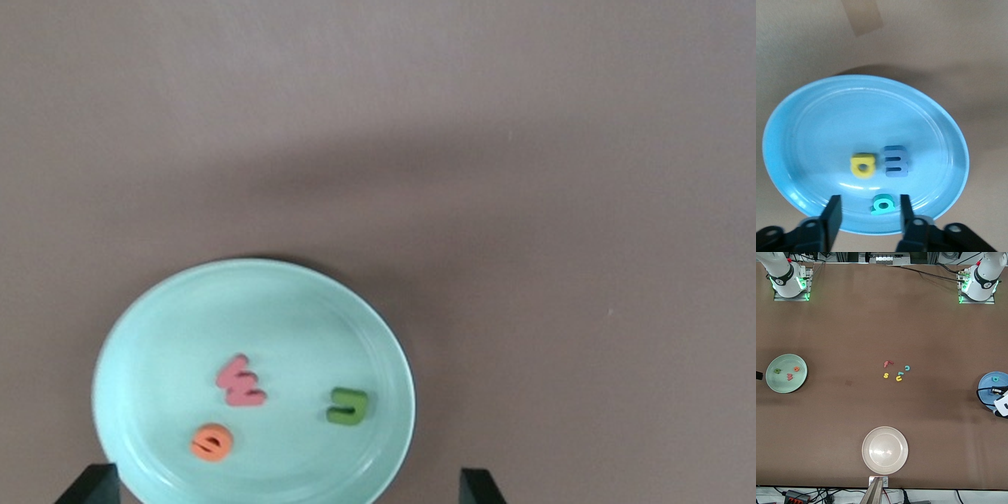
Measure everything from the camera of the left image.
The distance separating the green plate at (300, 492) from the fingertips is 24.7cm.
